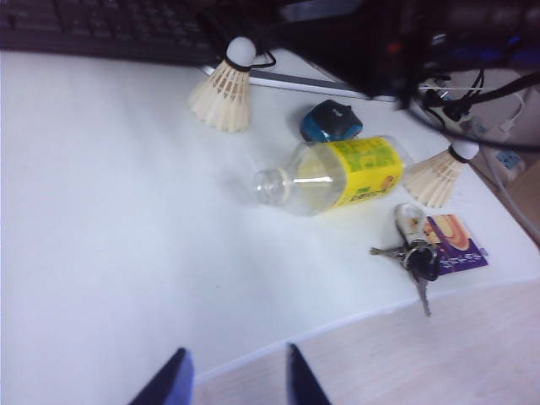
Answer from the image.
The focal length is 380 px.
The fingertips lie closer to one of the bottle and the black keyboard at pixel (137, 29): the bottle.
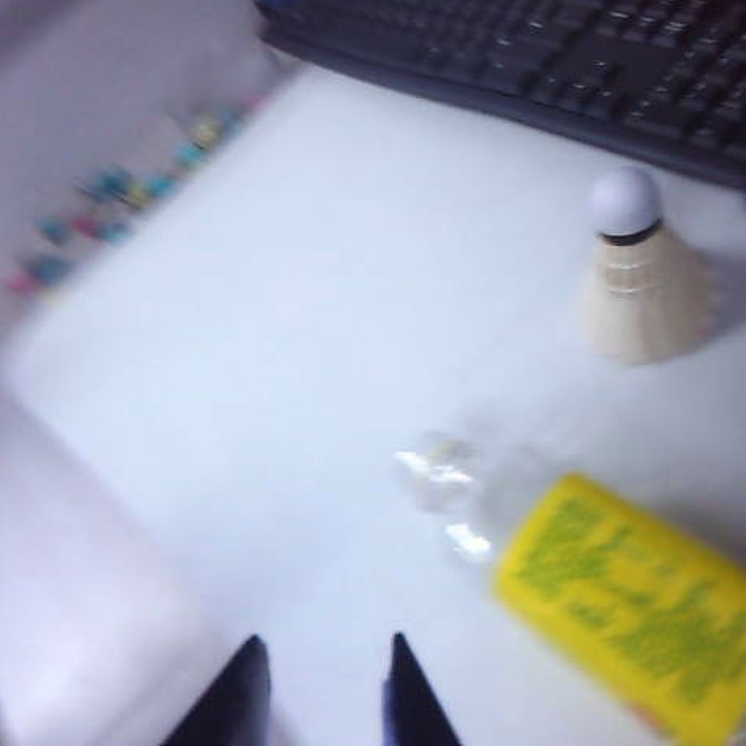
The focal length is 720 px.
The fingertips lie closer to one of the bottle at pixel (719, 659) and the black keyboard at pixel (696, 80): the bottle.
